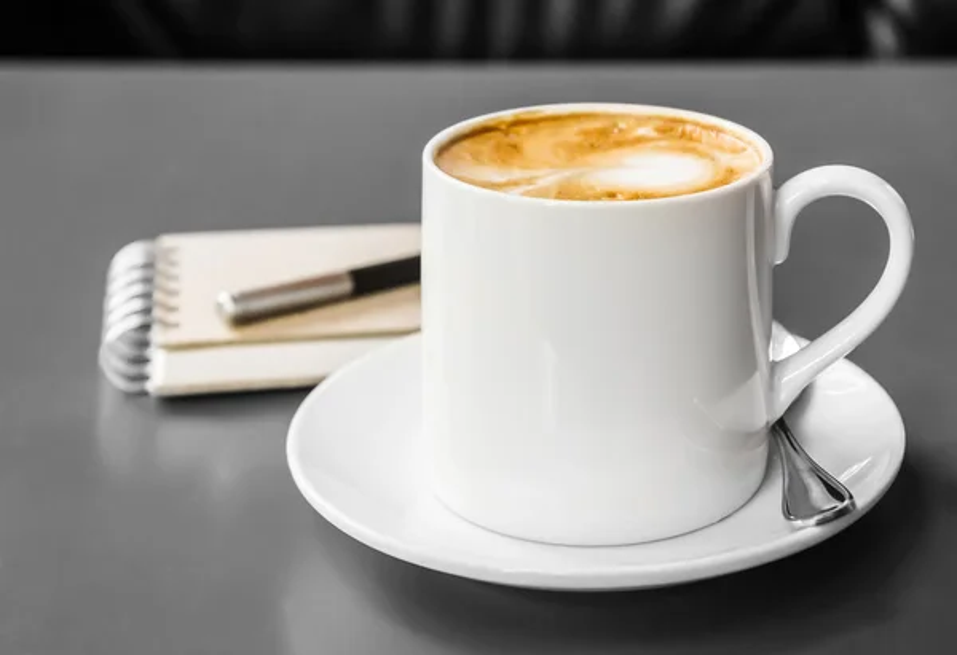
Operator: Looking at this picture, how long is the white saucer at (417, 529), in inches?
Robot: 5.6
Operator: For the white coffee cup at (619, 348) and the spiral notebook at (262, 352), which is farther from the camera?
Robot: spiral notebook
